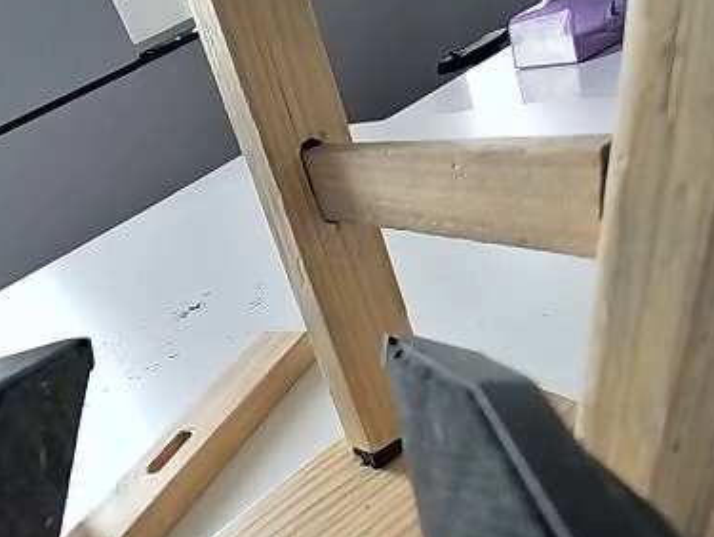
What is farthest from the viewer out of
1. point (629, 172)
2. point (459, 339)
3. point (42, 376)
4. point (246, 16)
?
point (459, 339)

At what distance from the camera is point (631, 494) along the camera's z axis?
65mm

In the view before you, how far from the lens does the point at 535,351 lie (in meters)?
0.29

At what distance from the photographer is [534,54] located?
2.440 feet

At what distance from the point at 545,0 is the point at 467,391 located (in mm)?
739

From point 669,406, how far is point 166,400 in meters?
0.30

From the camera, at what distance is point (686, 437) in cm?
12.8

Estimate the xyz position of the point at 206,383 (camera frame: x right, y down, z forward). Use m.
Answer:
(-0.098, 0.075, 0.362)

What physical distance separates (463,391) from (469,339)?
24.1cm

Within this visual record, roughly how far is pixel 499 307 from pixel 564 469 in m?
0.27

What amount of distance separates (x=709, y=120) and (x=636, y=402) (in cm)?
5.5

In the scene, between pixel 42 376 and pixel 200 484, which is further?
pixel 200 484

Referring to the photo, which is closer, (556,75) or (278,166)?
(278,166)

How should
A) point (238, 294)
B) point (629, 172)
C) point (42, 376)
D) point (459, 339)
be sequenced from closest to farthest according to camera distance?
point (42, 376)
point (629, 172)
point (459, 339)
point (238, 294)

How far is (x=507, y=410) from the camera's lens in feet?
0.24

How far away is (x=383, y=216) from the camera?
0.18 meters

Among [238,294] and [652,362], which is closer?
[652,362]

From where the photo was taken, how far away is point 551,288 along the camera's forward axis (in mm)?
334

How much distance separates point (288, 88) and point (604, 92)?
1.542 feet

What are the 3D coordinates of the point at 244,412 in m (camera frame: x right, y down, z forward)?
(-0.060, 0.077, 0.298)

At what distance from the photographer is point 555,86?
0.66 metres

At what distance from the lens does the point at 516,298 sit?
33.6 centimetres

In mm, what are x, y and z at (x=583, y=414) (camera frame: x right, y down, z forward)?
(50, 33, 138)
